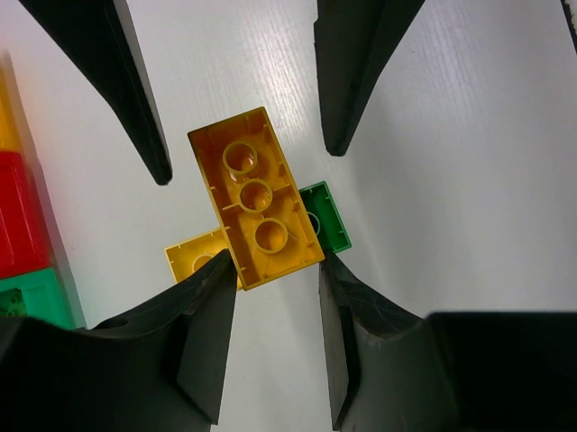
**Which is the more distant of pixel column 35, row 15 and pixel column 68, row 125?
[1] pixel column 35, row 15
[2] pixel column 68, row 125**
[2]

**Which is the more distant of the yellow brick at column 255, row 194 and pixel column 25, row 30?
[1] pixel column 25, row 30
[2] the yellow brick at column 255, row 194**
[1]

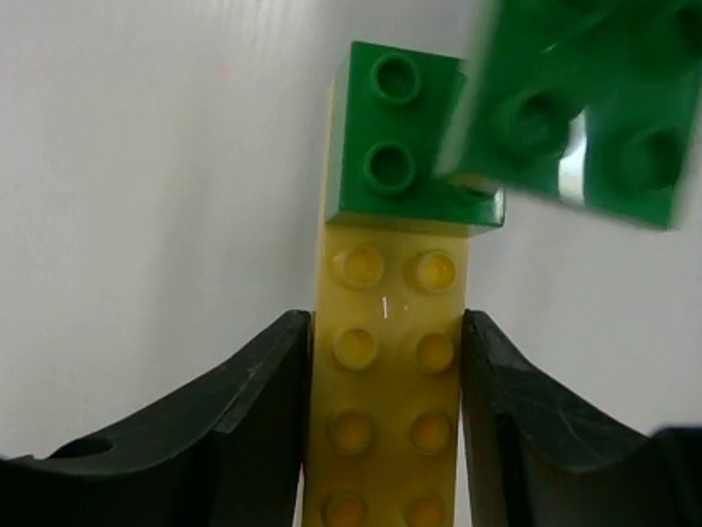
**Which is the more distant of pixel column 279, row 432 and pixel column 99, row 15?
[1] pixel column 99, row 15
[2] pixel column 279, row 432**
[1]

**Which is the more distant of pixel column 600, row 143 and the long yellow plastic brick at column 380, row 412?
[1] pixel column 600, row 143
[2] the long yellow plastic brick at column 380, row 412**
[2]

